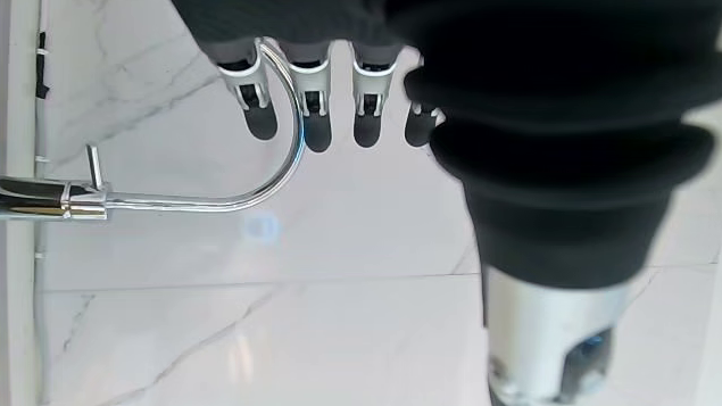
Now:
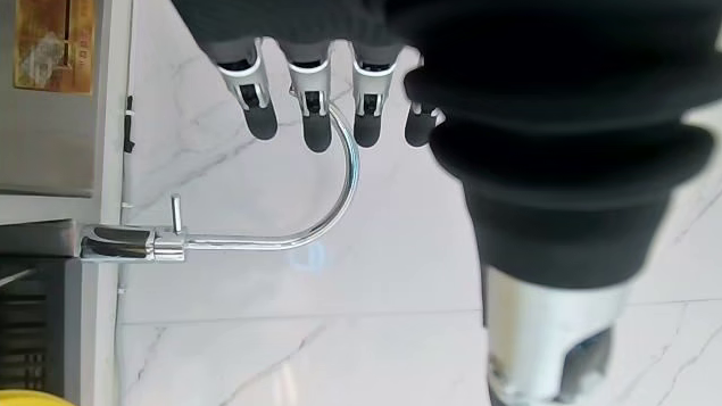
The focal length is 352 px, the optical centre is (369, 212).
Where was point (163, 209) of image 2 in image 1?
[83, 163]
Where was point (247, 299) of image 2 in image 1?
[187, 265]
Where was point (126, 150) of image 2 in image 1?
[39, 96]
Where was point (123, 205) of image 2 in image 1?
[37, 158]
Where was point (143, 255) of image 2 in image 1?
[58, 212]
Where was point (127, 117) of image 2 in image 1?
[40, 57]
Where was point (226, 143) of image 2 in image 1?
[159, 94]
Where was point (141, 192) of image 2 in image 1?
[59, 145]
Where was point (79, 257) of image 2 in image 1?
out of view
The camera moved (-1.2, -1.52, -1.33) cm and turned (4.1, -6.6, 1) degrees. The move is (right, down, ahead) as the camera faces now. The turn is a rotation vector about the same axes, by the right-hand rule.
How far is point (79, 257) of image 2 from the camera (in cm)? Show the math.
Same point in image 1: out of view, so can't triangulate
Depth: about 33.3 cm
